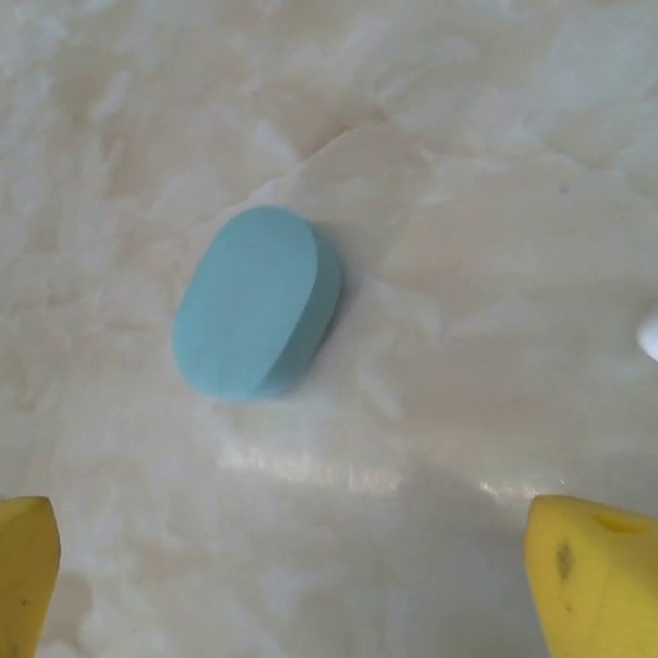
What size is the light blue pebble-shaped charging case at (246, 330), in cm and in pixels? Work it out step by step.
Physical size ≈ 5.6 cm
Opposite edges: (216, 396), (299, 218)
Size in the image = sqrt((299 - 216)^2 + (396 - 218)^2) = 196 px
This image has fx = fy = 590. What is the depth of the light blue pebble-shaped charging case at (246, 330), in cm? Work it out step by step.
Distance = focal length * physical size / size in the image = 590 * 5.6 / 196 = 16.9 cm
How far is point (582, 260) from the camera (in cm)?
15.3
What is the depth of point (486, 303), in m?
0.163
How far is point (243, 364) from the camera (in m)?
0.166
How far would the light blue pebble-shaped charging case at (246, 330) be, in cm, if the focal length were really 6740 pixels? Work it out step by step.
Distance = focal length * physical size / size in the image = 6740 * 5.6 / 196 = 192.6 cm
